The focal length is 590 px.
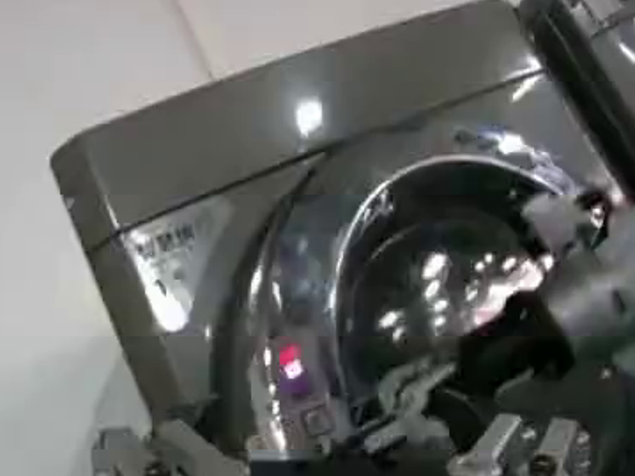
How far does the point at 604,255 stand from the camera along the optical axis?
1.341 feet

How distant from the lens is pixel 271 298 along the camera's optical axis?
57.2cm

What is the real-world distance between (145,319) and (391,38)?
18.55 inches

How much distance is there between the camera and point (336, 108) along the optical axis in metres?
0.714

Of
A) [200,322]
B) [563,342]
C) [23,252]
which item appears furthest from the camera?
[23,252]

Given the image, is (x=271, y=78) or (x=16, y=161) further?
(x=16, y=161)

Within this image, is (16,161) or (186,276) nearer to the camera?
(186,276)

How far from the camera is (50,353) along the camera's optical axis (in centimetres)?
127.4

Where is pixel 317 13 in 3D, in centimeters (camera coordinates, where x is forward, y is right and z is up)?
(169.7, -0.1, 64.0)

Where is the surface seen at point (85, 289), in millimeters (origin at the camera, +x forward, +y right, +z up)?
(1333, -537, -119)

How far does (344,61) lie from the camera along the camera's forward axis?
743mm

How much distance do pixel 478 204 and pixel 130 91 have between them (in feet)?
3.695

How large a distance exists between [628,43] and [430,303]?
536 millimetres

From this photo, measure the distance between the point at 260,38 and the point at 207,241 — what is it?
3.773 ft

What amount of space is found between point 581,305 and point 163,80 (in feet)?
4.494

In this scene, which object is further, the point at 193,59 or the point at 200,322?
the point at 193,59

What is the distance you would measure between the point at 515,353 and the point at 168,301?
1.172ft

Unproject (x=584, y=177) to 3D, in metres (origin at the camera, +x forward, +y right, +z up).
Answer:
(0.754, 0.340, 0.076)

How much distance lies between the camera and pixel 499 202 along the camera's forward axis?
0.670 m

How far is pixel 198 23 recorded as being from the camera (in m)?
1.613

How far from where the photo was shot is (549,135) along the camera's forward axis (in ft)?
2.492

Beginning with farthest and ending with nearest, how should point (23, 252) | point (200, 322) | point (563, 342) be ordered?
point (23, 252)
point (200, 322)
point (563, 342)

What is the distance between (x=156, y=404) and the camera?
602 mm
